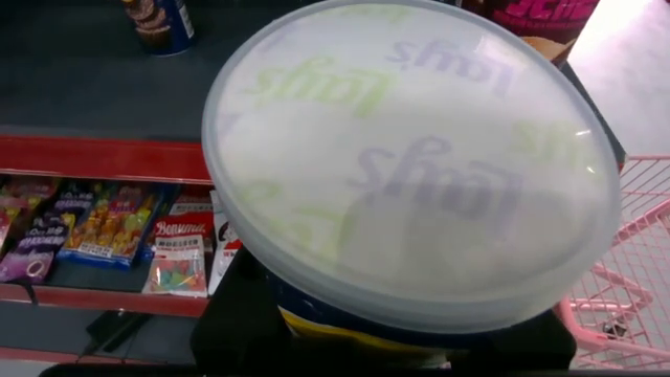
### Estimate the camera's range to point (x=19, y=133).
Roughly 330 millimetres.

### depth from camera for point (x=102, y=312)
Roughly 1007 millimetres.

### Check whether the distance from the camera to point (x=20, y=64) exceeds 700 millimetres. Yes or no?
No.

